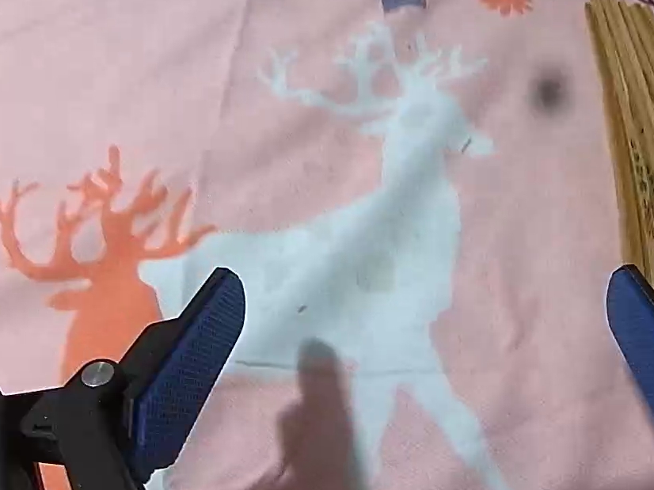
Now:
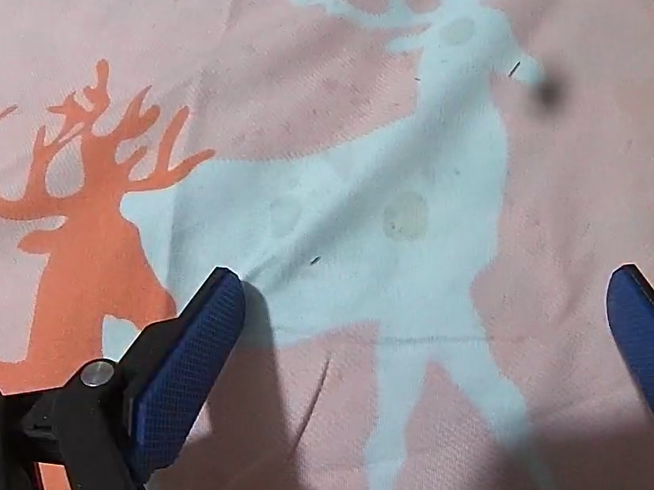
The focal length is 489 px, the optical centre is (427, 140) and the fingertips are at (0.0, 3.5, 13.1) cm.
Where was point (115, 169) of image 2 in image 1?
[132, 240]
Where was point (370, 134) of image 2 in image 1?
[344, 206]
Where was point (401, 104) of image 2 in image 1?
[369, 180]
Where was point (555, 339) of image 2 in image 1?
[505, 370]
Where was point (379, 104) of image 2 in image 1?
[351, 181]
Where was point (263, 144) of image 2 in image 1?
[255, 218]
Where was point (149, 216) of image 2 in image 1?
[163, 279]
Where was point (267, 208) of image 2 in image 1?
[260, 269]
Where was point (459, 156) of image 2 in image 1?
[419, 221]
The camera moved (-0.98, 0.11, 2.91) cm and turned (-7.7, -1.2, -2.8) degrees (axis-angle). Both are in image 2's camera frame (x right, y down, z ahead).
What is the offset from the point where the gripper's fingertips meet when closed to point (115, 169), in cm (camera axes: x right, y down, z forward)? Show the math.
Same point in image 1: (132, 240)
Lens distortion: too large to triangulate
Estimated depth ≈ 12.7 cm
Right of the camera ≈ -9.5 cm
Down from the camera ≈ 0.9 cm
From the fingertips = (right, down, depth) - fingertips = (-9.5, 0.9, 12.7) - (0.0, 3.5, 13.1) = (-9.5, -2.6, -0.4) cm
Would closing now pinch that exact spot? no
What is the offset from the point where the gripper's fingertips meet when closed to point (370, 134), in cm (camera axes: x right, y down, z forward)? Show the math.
Same point in image 1: (344, 206)
Lens distortion: too large to triangulate
Estimated depth ≈ 14.4 cm
Right of the camera = (x - centre x) · depth / focal length = (370 - 427) · 14.4 / 489 = -1.7 cm
Down from the camera = (y - centre y) · depth / focal length = (134 - 140) · 14.4 / 489 = -0.2 cm
From the fingertips = (right, down, depth) - fingertips = (-1.7, -0.2, 14.4) - (0.0, 3.5, 13.1) = (-1.7, -3.7, 1.3) cm
Would closing now pinch that exact spot? no
